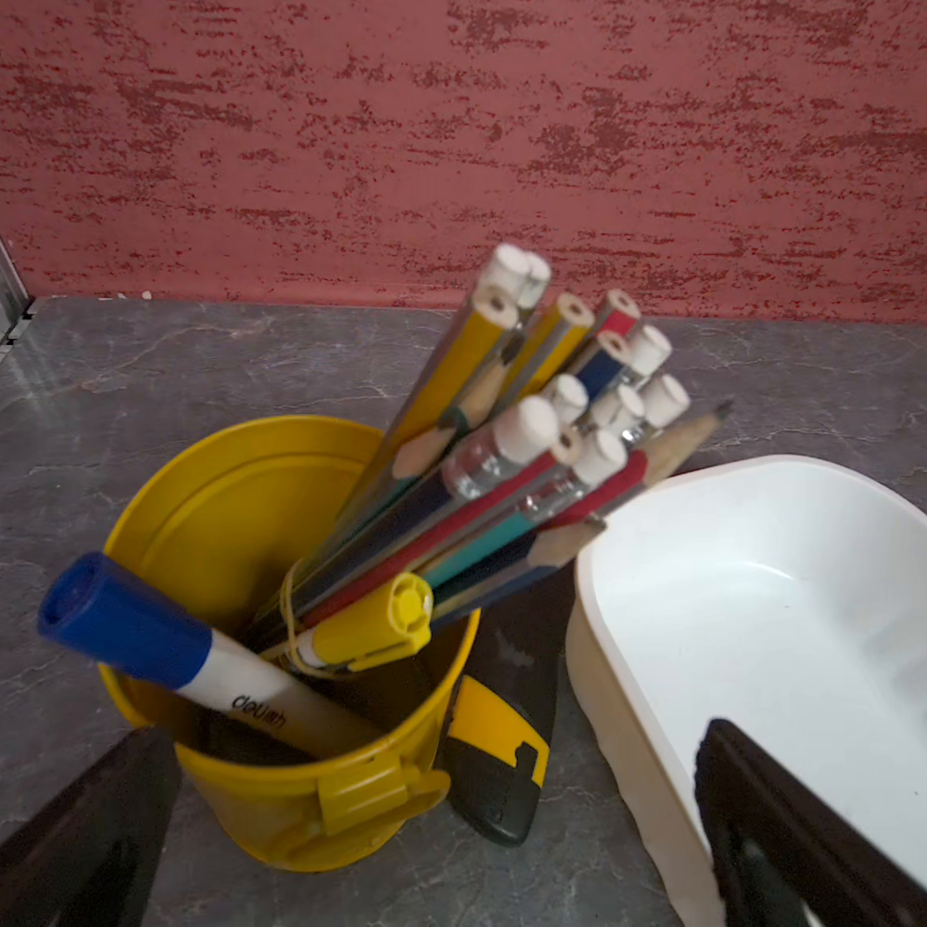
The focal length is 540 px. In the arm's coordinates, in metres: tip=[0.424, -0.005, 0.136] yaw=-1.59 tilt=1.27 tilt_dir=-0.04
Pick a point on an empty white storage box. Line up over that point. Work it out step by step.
Empty white storage box: pixel (830, 631)
Going straight down, the gripper lands at: (418, 811)
Gap right in the image ≈ 0.201 m
Gap up in the image ≈ 0.092 m
Image right, in the arm's axes = (cos(yaw), sin(yaw)) = (cos(-1.59), sin(-1.59)) = (-0.019, -1.000)
Image up, in the arm's axes = (-sin(yaw), cos(yaw)) = (1.000, -0.019)
Move = gap right × image right + gap up × image up = 0.201 × (-0.019, -1.000) + 0.092 × (1.000, -0.019) = (0.088, -0.203) m
New position = tip + move = (0.424, -0.005) + (0.088, -0.203) = (0.512, -0.208) m
Distance to move = √(0.088² + (-0.203)²) = 0.221 m
Already lined up (within 0.02 m)? 0.221 ≥ 0.02, so no
